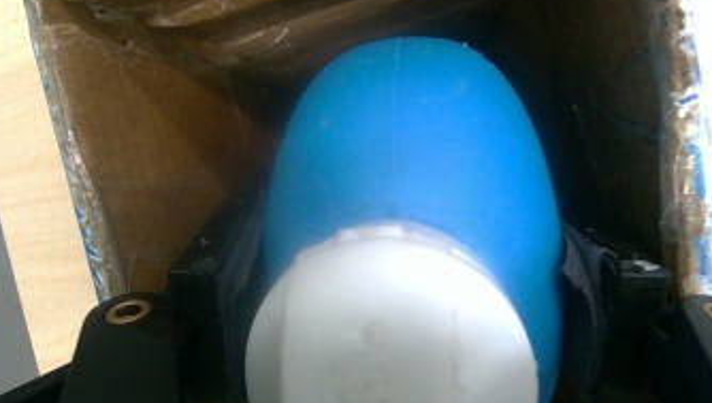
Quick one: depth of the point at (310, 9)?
13.2 cm.
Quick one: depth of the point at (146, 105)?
10.6 cm.
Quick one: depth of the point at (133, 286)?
7.3 cm.
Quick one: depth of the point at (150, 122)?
10.6 cm.
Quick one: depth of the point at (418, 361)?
6.2 cm.
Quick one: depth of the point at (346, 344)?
6.2 cm.
